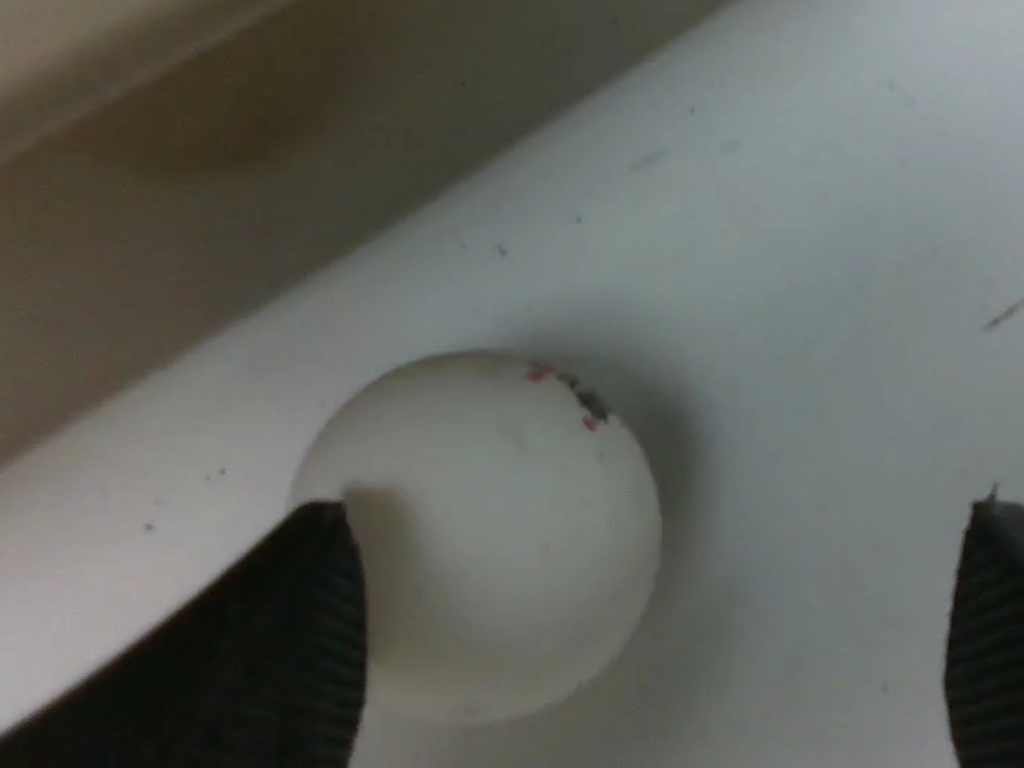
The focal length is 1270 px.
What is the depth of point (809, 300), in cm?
17.5
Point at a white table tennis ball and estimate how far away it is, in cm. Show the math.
Position in the image: (479, 460)
Edges: (427, 360), (553, 702)
Size in the image = √((553 − 427)² + (702 − 360)²) = 364 px
Real size ≈ 3.7 cm
Distance from the camera = focal length × real size / size in the image = 1270 × 3.7 / 364 = 12.9 cm
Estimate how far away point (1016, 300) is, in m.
0.175
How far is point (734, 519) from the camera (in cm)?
16.0
